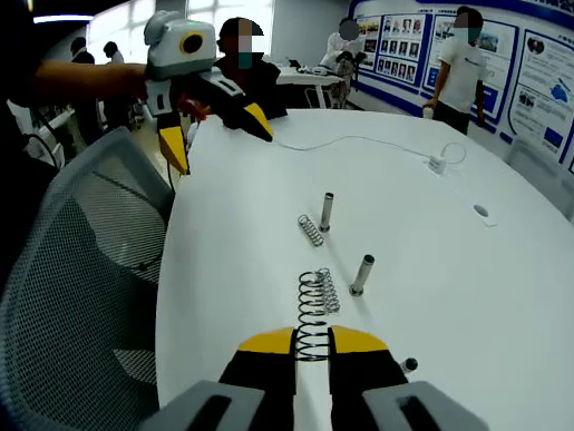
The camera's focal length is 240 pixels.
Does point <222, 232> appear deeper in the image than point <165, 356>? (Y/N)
Y
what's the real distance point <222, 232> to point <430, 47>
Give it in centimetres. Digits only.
313.4
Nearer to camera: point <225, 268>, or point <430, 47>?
point <225, 268>
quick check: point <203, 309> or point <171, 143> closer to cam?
point <171, 143>
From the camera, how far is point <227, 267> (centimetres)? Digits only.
27.6
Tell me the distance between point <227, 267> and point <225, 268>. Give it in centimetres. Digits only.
0.3
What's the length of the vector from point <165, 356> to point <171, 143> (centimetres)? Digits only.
20.4
